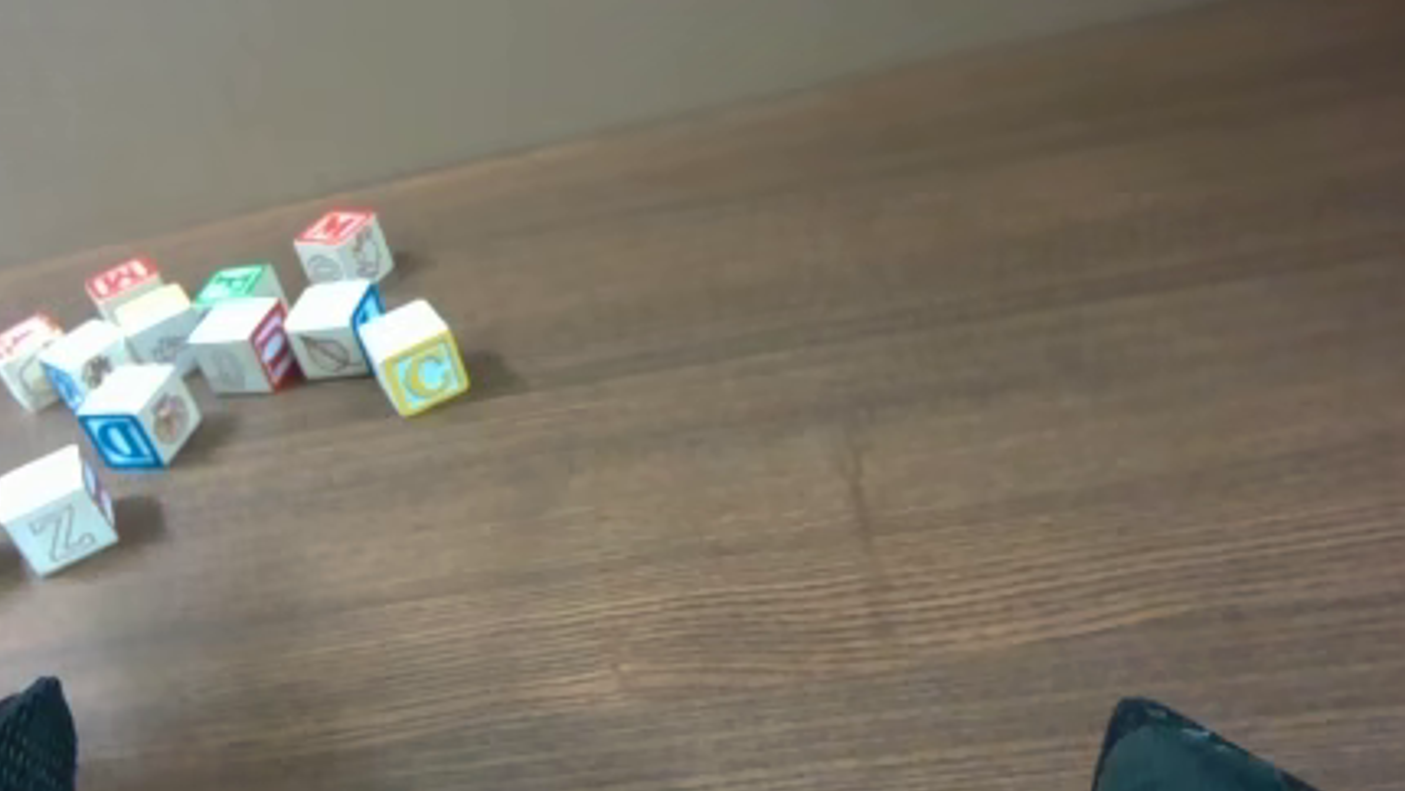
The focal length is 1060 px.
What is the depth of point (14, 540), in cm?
40.7
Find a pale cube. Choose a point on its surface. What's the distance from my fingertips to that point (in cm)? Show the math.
Where the fingertips would meet: pixel (582, 749), depth ≈ 9.5 cm
Pale cube: pixel (142, 413), depth ≈ 41.2 cm
Forward = object depth − fingertip depth = 41.2 − 9.5 = 31.7 cm
Right of the fingertips ≈ -17.2 cm
Down from the fingertips ≈ -1.4 cm
Distance = √(forward² + right² + down²) = √(31.7² + (-17.2)² + (-1.4)²) = 36.1 cm
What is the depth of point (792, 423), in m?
0.363
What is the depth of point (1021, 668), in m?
0.266
